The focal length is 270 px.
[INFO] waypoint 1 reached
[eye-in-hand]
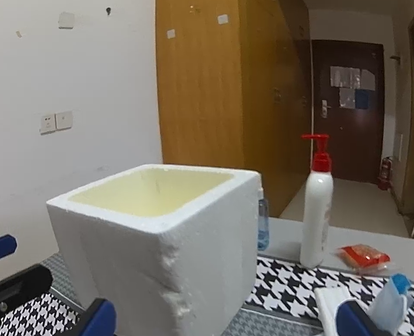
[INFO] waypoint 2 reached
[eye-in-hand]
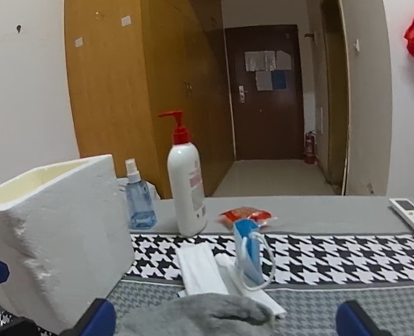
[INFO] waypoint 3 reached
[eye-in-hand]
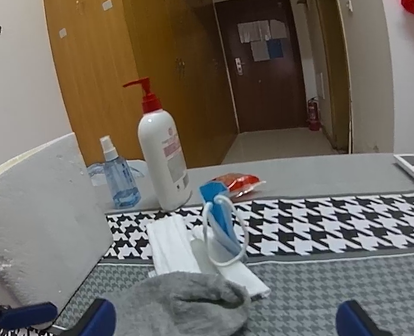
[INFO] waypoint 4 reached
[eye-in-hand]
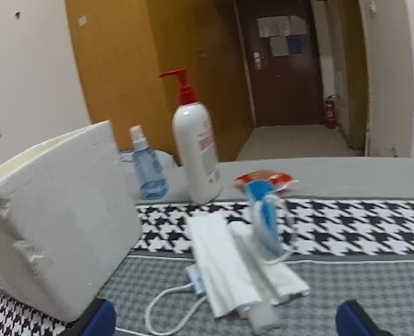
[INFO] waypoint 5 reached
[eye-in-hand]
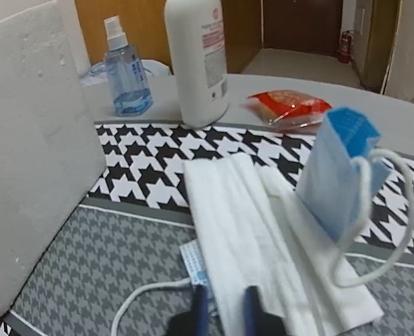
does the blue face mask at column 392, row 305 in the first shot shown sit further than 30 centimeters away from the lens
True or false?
False.
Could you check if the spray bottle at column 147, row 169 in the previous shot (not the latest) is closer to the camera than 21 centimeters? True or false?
False.
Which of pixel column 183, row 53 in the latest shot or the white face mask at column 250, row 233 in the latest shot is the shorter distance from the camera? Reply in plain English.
Between pixel column 183, row 53 in the latest shot and the white face mask at column 250, row 233 in the latest shot, the one closer to the camera is the white face mask at column 250, row 233 in the latest shot.
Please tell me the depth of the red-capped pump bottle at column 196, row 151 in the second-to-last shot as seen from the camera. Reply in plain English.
The red-capped pump bottle at column 196, row 151 in the second-to-last shot appears at a camera distance of 36.4 centimeters.
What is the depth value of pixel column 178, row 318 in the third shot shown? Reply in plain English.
From the lens, pixel column 178, row 318 in the third shot shown is about 18.7 centimeters away.
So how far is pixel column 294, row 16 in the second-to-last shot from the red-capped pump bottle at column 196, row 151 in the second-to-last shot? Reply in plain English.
Measured in 3D, the distance from pixel column 294, row 16 in the second-to-last shot to the red-capped pump bottle at column 196, row 151 in the second-to-last shot is 367.5 centimeters.
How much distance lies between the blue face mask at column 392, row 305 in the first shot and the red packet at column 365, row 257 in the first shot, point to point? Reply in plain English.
In the real scene, the blue face mask at column 392, row 305 in the first shot and the red packet at column 365, row 257 in the first shot are separated by 16.0 centimeters, point to point.
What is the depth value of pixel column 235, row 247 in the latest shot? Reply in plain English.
The photo places pixel column 235, row 247 in the latest shot at a depth of 13.7 centimeters.
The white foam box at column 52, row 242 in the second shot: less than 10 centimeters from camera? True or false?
False.
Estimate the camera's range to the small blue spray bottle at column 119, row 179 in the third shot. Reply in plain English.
From the lens, the small blue spray bottle at column 119, row 179 in the third shot is about 43.5 centimeters away.
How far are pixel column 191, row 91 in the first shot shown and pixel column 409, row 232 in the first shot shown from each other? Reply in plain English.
The real-world distance between pixel column 191, row 91 in the first shot shown and pixel column 409, row 232 in the first shot shown is approximately 215.0 centimeters.
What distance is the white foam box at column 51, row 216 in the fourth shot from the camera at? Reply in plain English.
Relative to the camera, the white foam box at column 51, row 216 in the fourth shot sits at a depth of 21.1 centimeters.
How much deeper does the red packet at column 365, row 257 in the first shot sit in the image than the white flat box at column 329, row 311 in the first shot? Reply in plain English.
Behind the white flat box at column 329, row 311 in the first shot, at a greater camera distance, sits the red packet at column 365, row 257 in the first shot, by 10.8 centimeters.
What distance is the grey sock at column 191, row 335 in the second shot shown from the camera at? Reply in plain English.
The grey sock at column 191, row 335 in the second shot shown has a depth from the camera of 21.4 centimeters.
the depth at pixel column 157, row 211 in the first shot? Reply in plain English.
Pixel column 157, row 211 in the first shot sits 37.6 centimeters from the camera.
